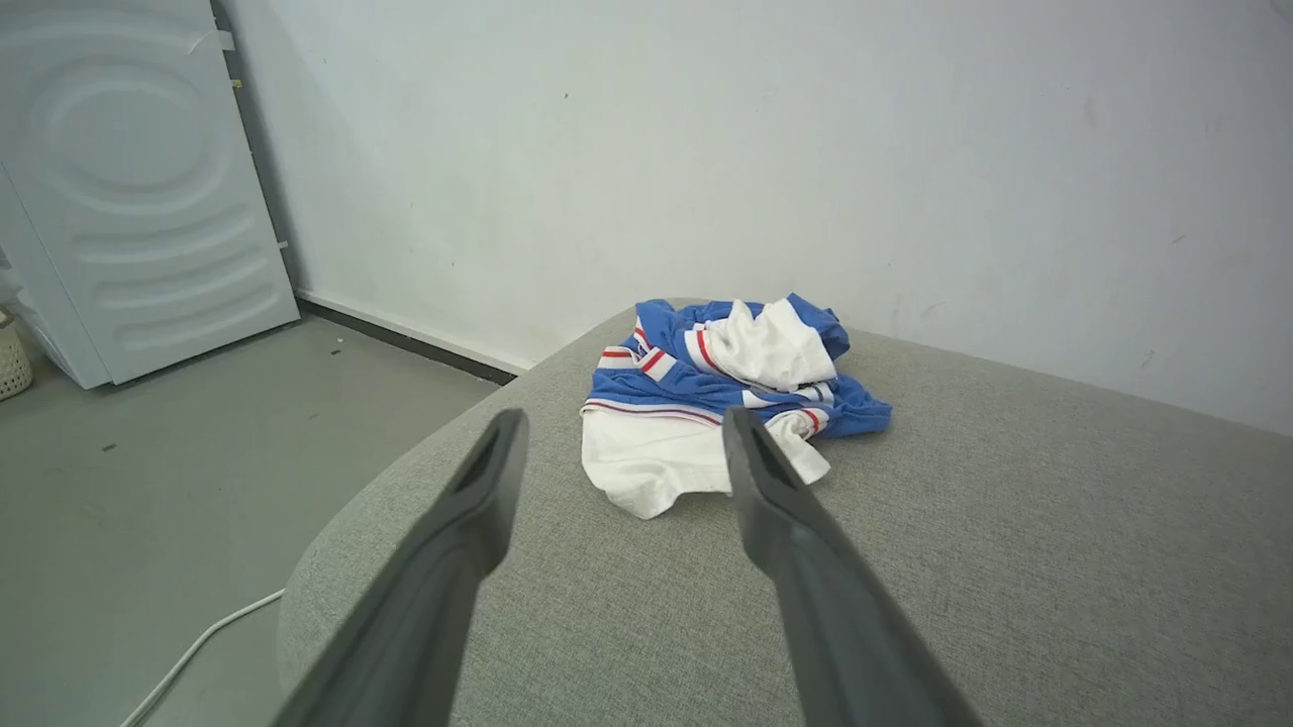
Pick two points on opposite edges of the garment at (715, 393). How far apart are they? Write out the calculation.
Physical span ~ 17.3 cm
Edge pixels: (583, 423), (833, 368)
Span in the image = sqrt((833 - 583)**2 + (423 - 368)**2) = 256 px
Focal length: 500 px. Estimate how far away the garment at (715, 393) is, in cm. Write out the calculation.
Distance from the camera = focal length * physical span / span in the image = 500 * 17.3 / 256 = 33.8 cm
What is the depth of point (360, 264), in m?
1.195
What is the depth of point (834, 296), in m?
0.670
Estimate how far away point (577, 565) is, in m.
0.261
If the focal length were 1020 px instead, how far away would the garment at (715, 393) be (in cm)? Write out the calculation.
Distance from the camera = focal length * physical span / span in the image = 1020 * 17.3 / 256 = 68.9 cm
